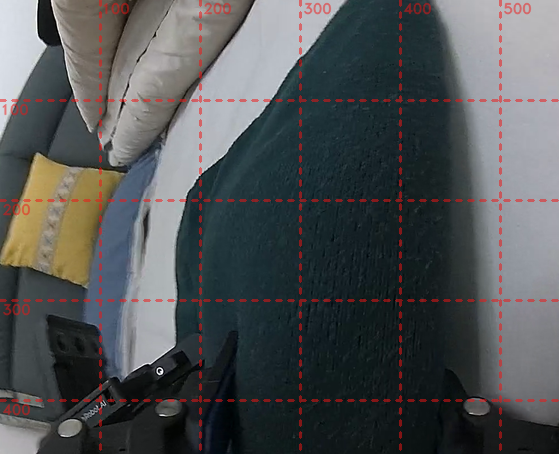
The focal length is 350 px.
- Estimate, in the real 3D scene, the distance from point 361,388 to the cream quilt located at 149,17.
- 63.8 cm
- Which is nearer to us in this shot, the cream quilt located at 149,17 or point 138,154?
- the cream quilt located at 149,17
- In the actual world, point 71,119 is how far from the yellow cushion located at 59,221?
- 45.5 cm
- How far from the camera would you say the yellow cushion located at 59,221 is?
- 101.4 cm
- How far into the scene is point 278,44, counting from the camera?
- 26.3 cm
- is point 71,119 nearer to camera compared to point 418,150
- no
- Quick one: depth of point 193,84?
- 62.4 cm
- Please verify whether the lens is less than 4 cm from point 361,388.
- no
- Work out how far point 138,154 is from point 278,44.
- 73.8 cm
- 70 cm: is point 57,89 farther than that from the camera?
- yes
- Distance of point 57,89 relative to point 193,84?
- 101.4 cm
